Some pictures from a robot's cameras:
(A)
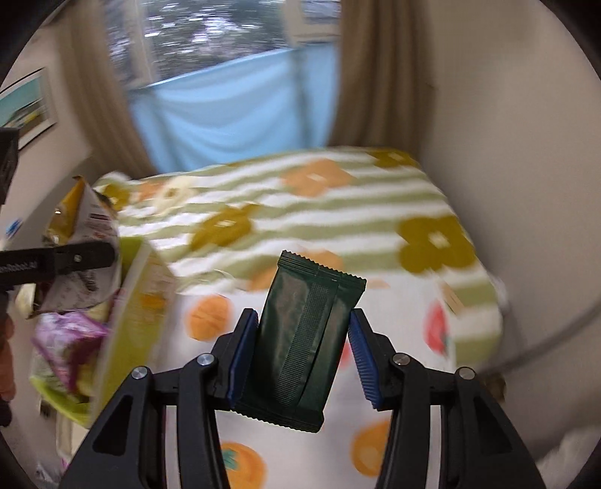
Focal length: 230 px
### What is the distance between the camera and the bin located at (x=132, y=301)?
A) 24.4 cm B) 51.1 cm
A

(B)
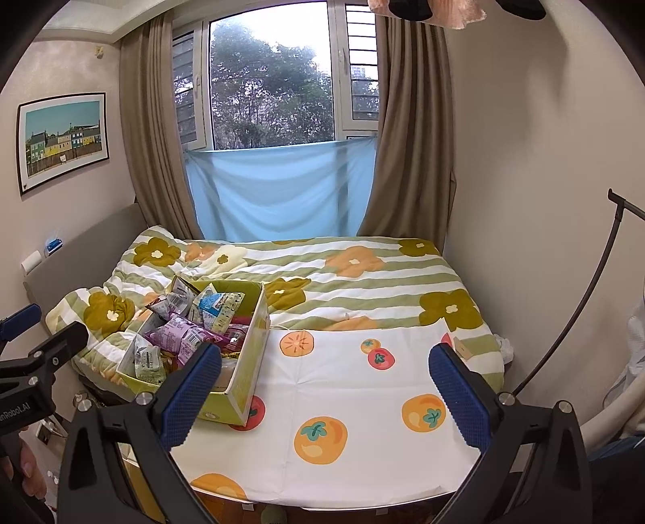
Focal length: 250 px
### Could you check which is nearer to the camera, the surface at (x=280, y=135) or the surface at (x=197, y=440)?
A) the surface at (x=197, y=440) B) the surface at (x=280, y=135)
A

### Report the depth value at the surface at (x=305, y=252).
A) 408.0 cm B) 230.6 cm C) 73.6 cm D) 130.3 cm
D

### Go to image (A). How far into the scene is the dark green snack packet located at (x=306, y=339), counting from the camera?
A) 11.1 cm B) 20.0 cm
A

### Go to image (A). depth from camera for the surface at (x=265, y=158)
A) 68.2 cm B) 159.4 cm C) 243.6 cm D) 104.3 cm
D

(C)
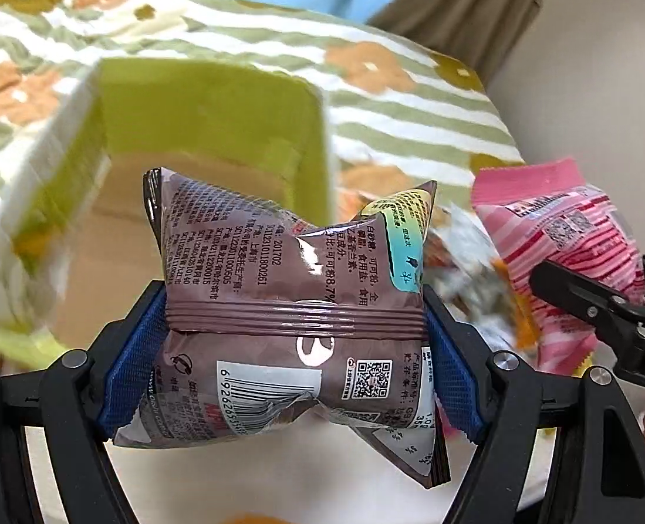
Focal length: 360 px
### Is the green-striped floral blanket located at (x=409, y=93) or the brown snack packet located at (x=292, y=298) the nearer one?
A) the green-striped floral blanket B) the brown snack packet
B

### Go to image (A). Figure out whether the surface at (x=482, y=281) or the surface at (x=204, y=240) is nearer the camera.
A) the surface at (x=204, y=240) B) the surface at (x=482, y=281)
B

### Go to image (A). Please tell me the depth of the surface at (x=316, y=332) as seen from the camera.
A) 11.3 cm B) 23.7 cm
A

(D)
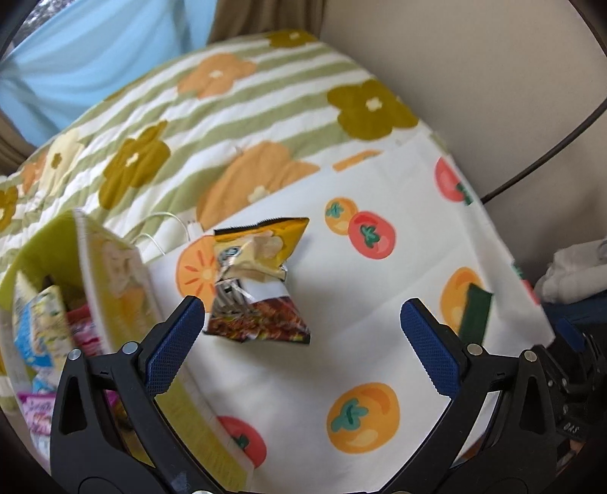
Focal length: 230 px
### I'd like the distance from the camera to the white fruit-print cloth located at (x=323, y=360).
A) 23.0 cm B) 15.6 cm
A

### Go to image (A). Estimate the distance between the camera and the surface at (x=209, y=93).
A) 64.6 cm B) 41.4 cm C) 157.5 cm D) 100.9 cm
D

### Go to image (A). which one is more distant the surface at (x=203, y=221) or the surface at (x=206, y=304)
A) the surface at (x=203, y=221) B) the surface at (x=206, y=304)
A

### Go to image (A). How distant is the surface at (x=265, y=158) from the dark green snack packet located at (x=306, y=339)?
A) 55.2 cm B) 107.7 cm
B

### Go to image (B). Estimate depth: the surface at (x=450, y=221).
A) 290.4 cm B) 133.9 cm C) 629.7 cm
B

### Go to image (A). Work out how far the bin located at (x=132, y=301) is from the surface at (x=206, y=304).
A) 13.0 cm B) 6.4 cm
A

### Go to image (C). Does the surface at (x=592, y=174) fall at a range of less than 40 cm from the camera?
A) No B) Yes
A

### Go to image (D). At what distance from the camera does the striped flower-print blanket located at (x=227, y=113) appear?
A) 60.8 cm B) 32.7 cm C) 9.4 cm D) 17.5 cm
A

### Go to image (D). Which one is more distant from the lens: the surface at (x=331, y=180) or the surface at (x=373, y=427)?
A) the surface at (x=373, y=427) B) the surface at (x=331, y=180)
B

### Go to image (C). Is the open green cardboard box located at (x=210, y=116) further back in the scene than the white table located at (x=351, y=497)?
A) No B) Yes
B

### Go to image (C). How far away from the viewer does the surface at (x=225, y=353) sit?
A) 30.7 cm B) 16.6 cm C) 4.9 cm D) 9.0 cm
D

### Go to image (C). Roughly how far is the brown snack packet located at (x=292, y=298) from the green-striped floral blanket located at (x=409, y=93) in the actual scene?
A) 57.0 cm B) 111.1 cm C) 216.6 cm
B

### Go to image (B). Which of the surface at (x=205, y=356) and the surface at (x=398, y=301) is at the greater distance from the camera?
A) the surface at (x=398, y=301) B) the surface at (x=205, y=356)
A

